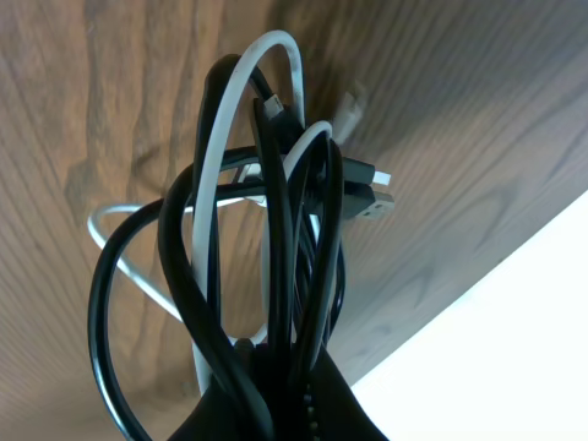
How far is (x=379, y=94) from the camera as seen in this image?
15.6cm

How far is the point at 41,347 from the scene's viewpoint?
0.236m

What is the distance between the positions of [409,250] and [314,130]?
7.98 inches

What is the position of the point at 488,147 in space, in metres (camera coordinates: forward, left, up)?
(0.214, -0.103, 0.039)

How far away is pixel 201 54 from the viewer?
11.8cm

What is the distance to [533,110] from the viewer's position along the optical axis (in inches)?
7.82

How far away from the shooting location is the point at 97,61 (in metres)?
0.110

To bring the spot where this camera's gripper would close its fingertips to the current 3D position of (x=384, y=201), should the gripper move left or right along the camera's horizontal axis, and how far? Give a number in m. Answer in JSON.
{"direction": "right", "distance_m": 0.036}

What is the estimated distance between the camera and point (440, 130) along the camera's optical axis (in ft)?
0.617

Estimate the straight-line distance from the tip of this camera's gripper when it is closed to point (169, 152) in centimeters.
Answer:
8.8

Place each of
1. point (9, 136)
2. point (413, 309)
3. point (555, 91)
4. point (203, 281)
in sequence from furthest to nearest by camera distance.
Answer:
point (413, 309), point (555, 91), point (9, 136), point (203, 281)

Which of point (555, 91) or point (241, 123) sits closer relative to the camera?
point (241, 123)

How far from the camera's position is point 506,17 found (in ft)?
0.477

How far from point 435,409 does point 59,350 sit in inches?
18.37

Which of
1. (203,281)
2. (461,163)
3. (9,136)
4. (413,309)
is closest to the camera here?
(203,281)

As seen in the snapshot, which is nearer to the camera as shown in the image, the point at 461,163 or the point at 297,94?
the point at 297,94

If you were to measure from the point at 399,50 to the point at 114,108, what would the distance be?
9.9 cm

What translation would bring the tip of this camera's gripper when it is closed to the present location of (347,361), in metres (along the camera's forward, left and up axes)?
(0.453, -0.077, -0.161)

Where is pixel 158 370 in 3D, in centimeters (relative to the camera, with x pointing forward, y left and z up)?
(33.6, 11.6, -12.9)

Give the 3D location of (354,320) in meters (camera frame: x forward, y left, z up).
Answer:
(0.397, -0.060, -0.099)

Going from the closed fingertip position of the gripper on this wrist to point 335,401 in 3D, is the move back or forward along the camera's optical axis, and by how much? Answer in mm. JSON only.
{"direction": "back", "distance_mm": 30}

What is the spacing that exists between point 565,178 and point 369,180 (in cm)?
21.5

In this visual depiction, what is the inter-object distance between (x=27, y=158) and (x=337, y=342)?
0.379m

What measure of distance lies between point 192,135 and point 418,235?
187mm

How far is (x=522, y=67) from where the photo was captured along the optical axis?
17.0 centimetres

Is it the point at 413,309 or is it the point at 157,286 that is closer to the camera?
the point at 157,286

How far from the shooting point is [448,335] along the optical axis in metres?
0.482
